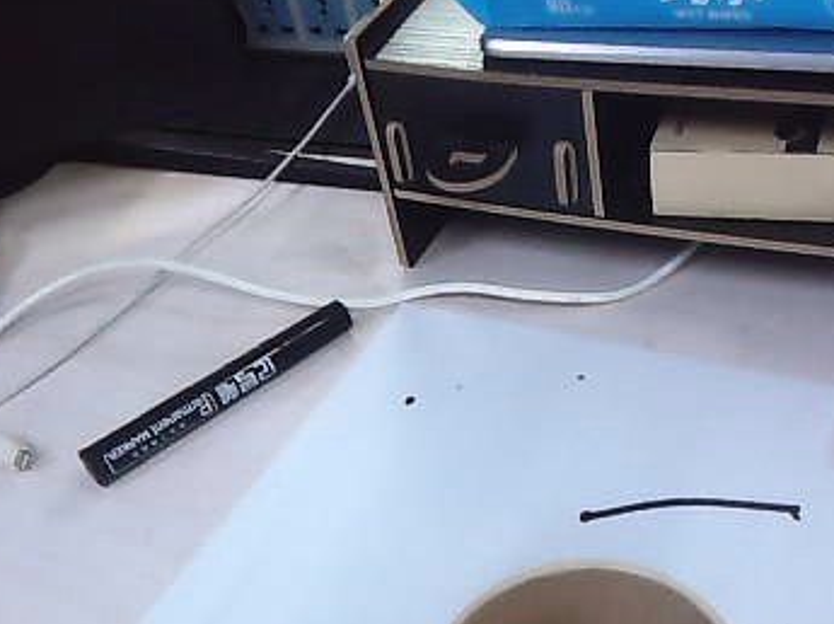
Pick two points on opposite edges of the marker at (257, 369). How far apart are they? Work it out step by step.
True size ~ 13.8 cm
Edges: (90, 470), (349, 315)
Apparent size = sqrt((349 - 90)**2 + (470 - 315)**2) = 302 px
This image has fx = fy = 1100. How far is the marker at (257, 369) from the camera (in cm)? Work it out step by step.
Distance = focal length * true size / apparent size = 1100 * 13.8 / 302 = 50.3 cm
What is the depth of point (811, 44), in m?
0.398
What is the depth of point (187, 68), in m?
0.585
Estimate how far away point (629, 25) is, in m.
0.427
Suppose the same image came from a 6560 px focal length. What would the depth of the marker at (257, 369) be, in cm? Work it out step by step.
Distance = focal length * true size / apparent size = 6560 * 13.8 / 302 = 299.8 cm
